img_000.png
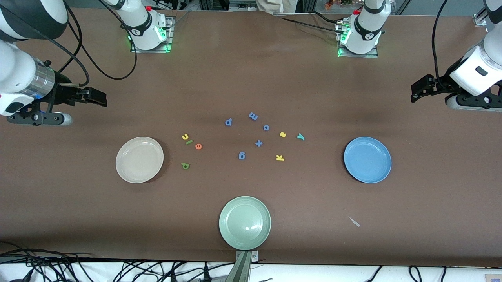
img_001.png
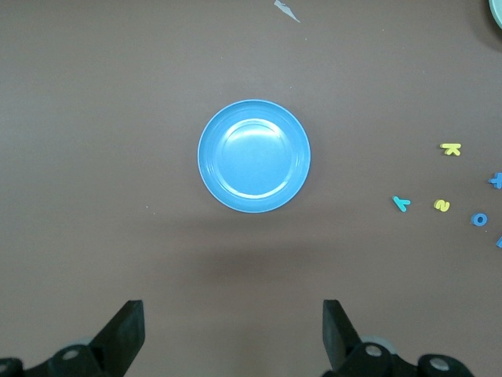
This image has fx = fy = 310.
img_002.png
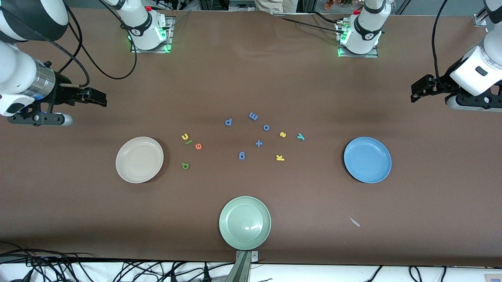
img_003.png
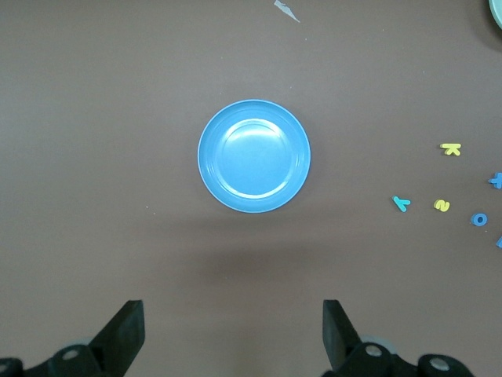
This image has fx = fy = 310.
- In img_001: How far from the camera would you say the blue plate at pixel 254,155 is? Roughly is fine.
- 55 centimeters
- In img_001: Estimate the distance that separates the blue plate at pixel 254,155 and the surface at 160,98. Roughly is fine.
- 20 centimeters
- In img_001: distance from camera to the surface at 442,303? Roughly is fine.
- 59 centimeters
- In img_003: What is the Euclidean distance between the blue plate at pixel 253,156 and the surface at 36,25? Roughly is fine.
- 44 centimeters
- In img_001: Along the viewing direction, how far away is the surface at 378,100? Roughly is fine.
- 54 centimeters
